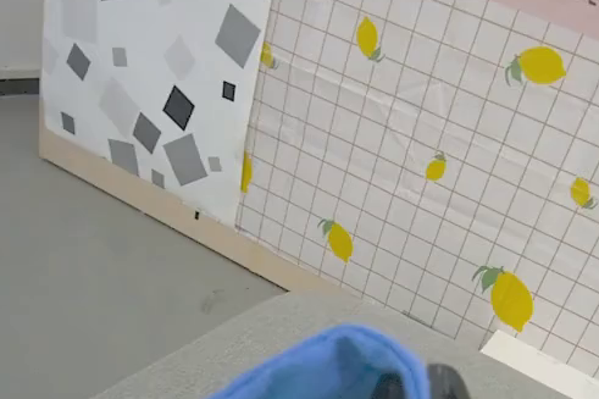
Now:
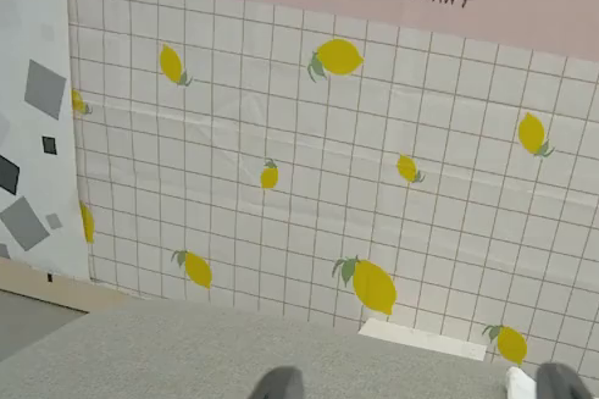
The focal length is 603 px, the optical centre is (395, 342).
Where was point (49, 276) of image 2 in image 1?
[197, 214]
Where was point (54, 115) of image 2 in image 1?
[240, 62]
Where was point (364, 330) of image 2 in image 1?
[490, 343]
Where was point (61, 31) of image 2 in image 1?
out of view
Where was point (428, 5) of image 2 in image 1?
out of view
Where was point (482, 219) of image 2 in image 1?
out of view
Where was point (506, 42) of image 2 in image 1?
out of view
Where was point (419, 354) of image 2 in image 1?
out of view
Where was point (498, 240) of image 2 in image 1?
out of view
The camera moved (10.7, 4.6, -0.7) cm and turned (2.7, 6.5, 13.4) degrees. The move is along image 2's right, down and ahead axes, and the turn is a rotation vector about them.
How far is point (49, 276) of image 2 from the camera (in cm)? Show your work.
In image 1: (197, 214)
Lens distortion: small
Corrected for the turn = (197, 214) rotated by (-2.7, -6.5, -13.4) degrees = (98, 297)
Parallax in x = 98 − 49 = 49 px
Pixels from centre = 98 − 395 = -297 px
Depth = (focal length × move right − pixels from centre × move ahead) / parallax = (603 × 10.7 − (-297) × (-0.7)) / 49 = (6452.1 − 207.9) / 49 = 6244.2 / 49 = 127.4 cm
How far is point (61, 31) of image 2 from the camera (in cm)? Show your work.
In image 1: out of view, so can't triangulate
Depth by eye ≈ 99.9 cm
